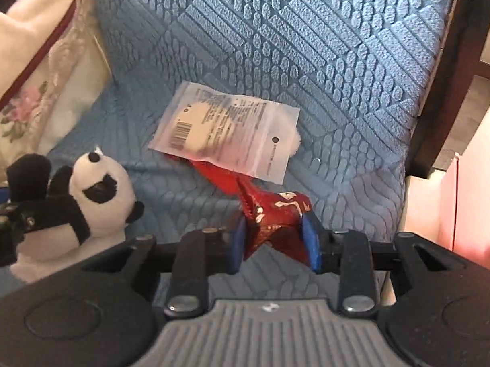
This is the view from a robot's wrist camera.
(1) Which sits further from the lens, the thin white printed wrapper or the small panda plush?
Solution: I think the thin white printed wrapper.
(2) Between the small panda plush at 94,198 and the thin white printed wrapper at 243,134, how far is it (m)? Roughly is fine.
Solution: Approximately 0.13 m.
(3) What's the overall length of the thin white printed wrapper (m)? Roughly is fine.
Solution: Roughly 0.12 m at its longest.
